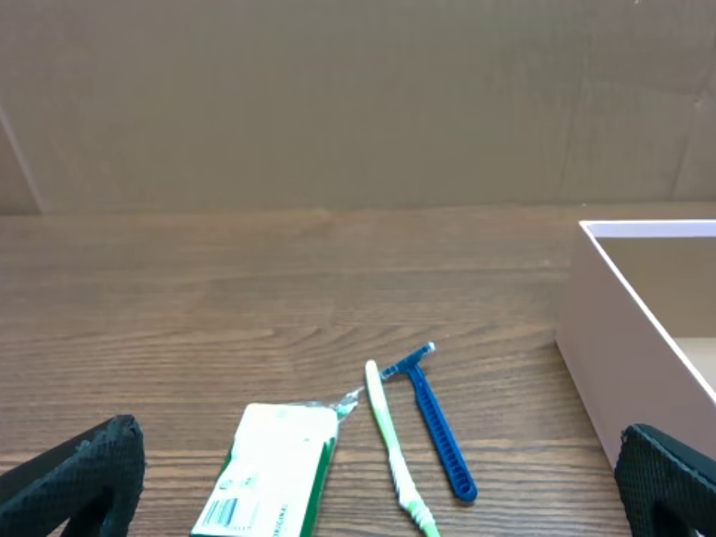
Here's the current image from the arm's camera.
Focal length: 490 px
Reading the image line by line, starting at the top like a page of text, which of the green toothbrush @ (407,497) or the blue razor @ (407,366) comes later?
a) the green toothbrush
b) the blue razor

a)

Rejecting the object shown higher in the frame, which of the green toothbrush @ (407,497) or the blue razor @ (407,366) would be chosen?
a) the blue razor
b) the green toothbrush

b)

If this photo were rotated 180 degrees, which side would the box @ (709,333) be on, right or left?
a) right
b) left

b)

Is the box @ (709,333) neither right of the centre nor in the exact middle of the photo?
a) yes
b) no

b)

